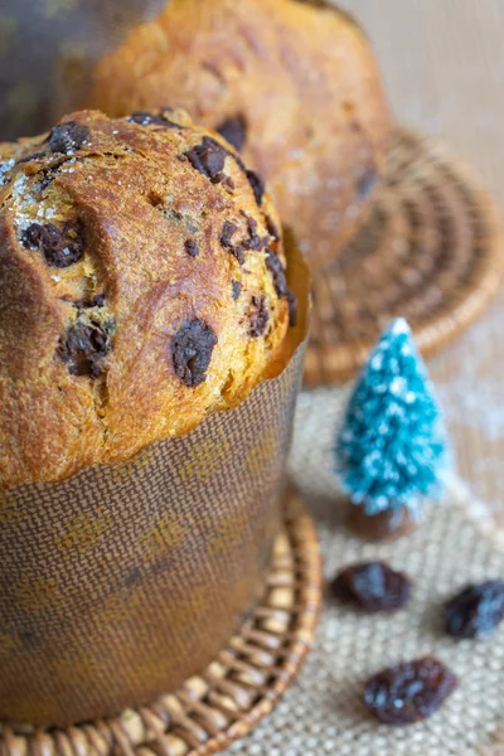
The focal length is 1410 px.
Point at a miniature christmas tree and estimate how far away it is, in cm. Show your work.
Position in the image: (392, 430)
Endpoints: (389, 513), (397, 319)
Apparent span = √((397 - 389)² + (513 - 319)²) = 194 px
Physical span ≈ 3.7 cm
Distance = focal length × physical span / apparent span = 1410 × 3.7 / 194 = 26.9 cm
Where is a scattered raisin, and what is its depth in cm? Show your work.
Position in the image: (408, 691)
Endpoints: (366, 704), (454, 675)
Apparent span = √((454 - 366)² + (704 - 675)²) = 93 px
Physical span ≈ 1.6 cm
Distance = focal length × physical span / apparent span = 1410 × 1.6 / 93 = 24.3 cm
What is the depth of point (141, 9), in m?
0.29
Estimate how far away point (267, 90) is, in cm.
28.5
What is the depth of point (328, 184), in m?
0.30
